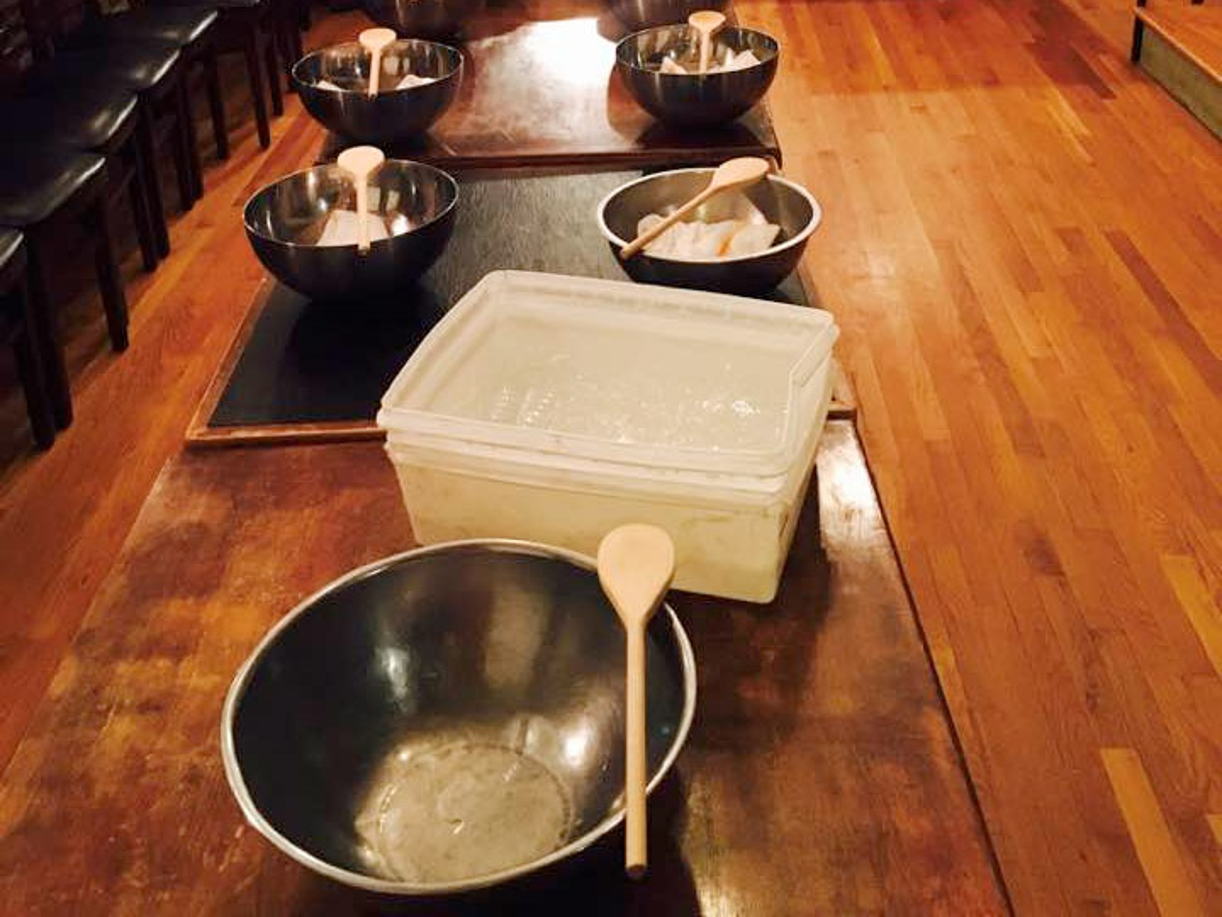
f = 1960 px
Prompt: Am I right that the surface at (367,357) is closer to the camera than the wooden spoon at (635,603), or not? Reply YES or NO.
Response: NO

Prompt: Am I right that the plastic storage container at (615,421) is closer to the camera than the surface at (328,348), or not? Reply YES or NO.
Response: YES

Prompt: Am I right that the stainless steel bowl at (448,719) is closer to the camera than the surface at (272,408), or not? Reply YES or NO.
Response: YES

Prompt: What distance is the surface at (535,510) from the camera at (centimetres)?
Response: It's roughly 174 cm from the lens.

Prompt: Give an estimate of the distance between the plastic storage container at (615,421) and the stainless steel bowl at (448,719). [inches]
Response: Around 14 in.

